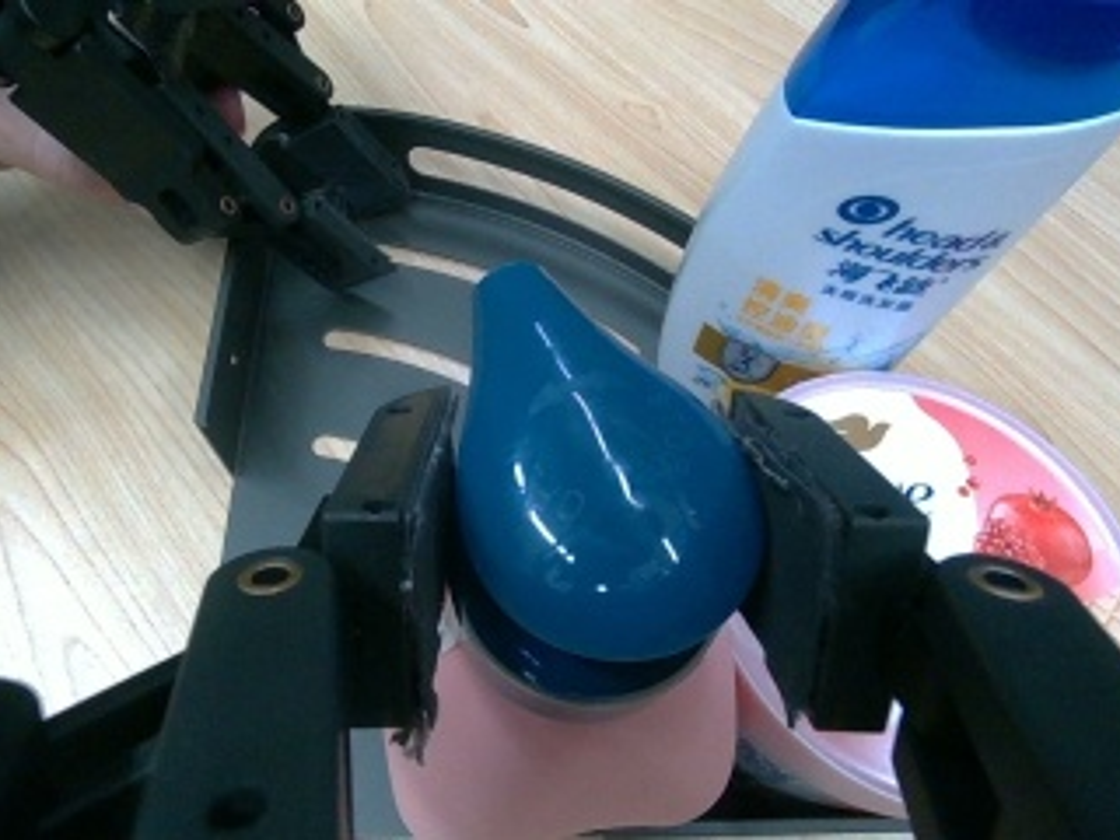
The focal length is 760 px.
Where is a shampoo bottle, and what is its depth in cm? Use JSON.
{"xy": [950, 106], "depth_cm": 12.3}
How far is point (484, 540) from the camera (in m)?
0.090
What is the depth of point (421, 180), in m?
0.283
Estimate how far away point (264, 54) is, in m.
0.229
